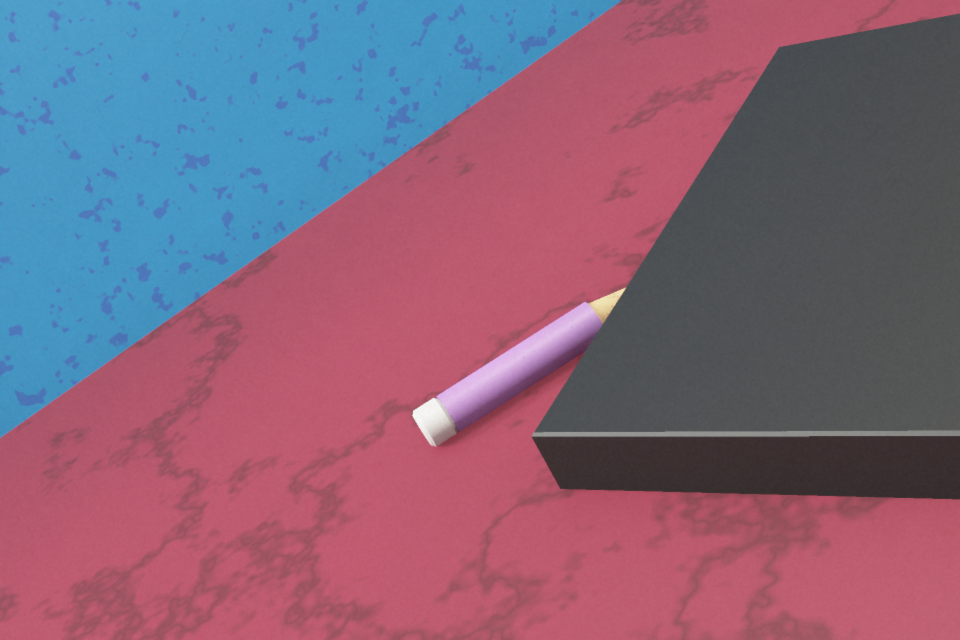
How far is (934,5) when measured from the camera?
507mm

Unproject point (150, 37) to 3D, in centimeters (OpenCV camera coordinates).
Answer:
(-15.9, -13.6, 69.3)

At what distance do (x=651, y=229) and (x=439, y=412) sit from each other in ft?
0.34

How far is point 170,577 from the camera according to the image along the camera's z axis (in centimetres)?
42.6

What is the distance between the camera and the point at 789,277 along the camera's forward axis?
37.2 cm

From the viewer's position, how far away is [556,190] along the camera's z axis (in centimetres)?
52.2

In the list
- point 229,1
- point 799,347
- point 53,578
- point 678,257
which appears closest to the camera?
point 799,347

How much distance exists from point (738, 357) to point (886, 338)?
0.121 ft

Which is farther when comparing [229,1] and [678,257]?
[229,1]

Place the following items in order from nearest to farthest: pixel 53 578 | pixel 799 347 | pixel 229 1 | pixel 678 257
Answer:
pixel 799 347
pixel 678 257
pixel 53 578
pixel 229 1

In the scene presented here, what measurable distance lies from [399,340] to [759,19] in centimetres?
20.3

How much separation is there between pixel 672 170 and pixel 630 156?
2.7cm

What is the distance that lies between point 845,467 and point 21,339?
1.598 feet

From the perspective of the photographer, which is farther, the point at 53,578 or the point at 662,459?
the point at 53,578

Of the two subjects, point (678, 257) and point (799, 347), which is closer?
point (799, 347)

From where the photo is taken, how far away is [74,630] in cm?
42.6

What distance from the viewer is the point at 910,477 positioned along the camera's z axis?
313 mm

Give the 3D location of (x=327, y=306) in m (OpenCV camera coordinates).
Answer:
(-0.056, -0.005, 0.528)

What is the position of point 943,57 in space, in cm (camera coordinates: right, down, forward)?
(13.9, -7.9, 43.0)

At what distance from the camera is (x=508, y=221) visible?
51.8 cm

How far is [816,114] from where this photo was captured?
437mm

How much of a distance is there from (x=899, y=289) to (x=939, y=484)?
5.6 cm

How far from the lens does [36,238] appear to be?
27.21 inches
